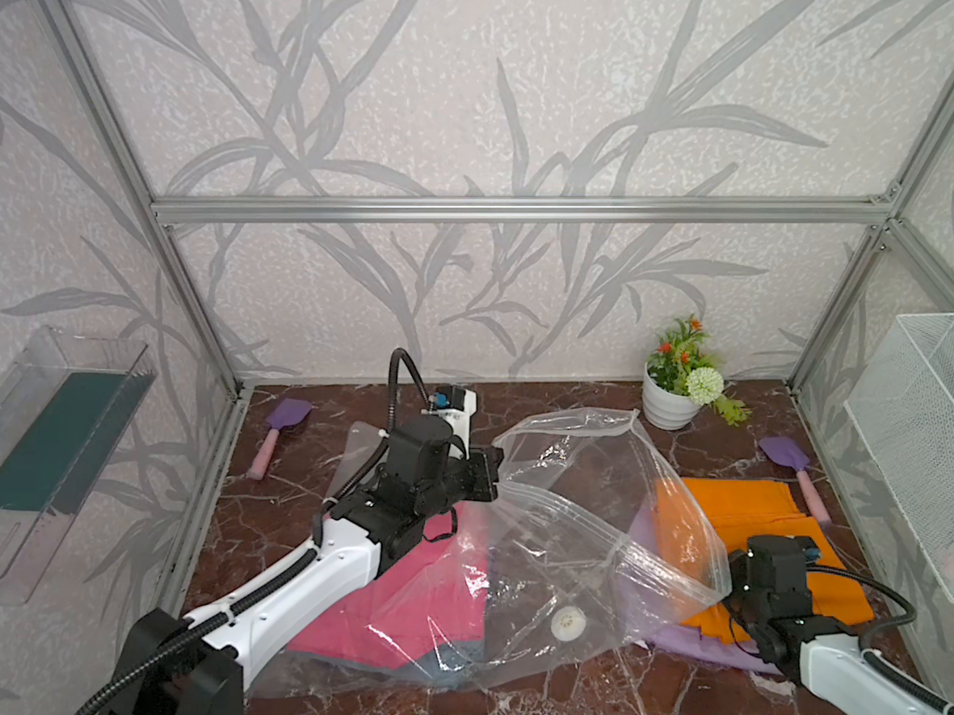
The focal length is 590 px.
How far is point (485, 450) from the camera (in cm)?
72.8
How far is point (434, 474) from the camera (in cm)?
65.3
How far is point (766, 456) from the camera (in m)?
1.109
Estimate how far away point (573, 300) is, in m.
1.133
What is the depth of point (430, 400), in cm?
72.0
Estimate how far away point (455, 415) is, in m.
0.739
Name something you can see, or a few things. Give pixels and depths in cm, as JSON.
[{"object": "white pot artificial plant", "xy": [680, 378], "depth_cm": 103.9}]
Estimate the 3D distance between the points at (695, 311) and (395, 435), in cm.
76.5
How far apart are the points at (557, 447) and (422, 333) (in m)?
0.405
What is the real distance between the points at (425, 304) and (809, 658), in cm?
84.1
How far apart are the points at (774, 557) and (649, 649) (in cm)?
28.2
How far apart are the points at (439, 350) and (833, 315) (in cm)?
75.7
